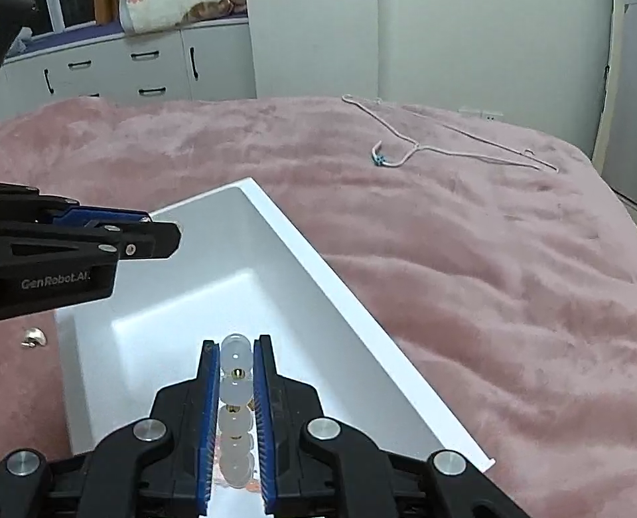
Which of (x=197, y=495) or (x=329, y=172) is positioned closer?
(x=197, y=495)

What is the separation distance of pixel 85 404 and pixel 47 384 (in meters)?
0.145

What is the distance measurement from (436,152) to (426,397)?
440 millimetres

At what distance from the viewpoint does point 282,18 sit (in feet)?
3.413

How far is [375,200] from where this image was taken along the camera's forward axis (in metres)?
0.465

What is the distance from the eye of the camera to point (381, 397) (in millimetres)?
222

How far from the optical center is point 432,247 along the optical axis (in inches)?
16.26

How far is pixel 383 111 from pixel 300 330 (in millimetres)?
468

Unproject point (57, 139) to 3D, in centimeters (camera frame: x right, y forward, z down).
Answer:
(-45.2, 58.8, -21.3)

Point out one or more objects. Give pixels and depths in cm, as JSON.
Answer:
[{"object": "tray", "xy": [305, 269], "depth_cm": 26.5}, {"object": "pink blanket", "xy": [504, 303], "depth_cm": 35.6}]

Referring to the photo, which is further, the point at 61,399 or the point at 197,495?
the point at 61,399

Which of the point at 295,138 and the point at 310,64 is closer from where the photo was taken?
the point at 295,138

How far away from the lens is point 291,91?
1.194 meters

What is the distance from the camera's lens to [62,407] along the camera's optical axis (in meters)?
0.274

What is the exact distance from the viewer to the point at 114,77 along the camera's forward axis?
1.498m

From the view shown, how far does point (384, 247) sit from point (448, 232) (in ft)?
0.255

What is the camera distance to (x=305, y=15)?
40.61 inches

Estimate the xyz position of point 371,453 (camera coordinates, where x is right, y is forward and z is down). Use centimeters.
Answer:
(1.2, 7.5, 3.8)
